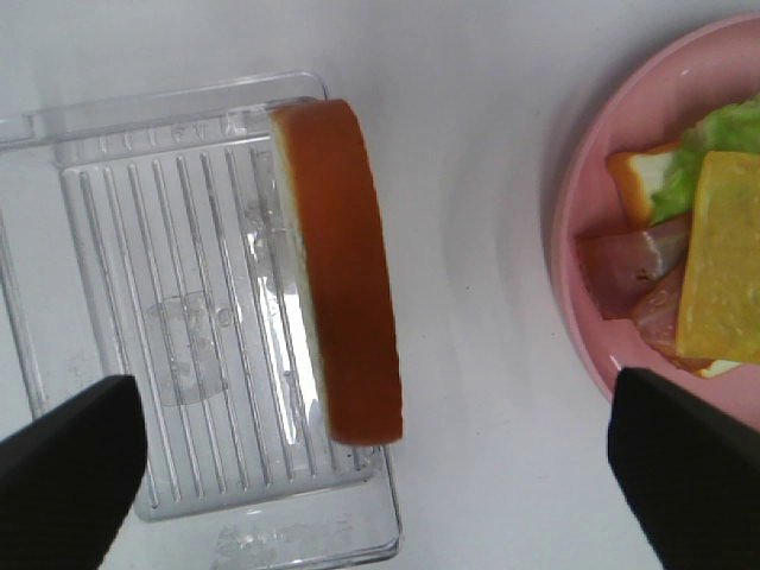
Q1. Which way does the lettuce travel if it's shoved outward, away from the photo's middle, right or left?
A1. right

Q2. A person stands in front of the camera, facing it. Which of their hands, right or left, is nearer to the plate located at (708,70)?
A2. left

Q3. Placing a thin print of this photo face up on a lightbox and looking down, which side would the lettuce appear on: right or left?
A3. right

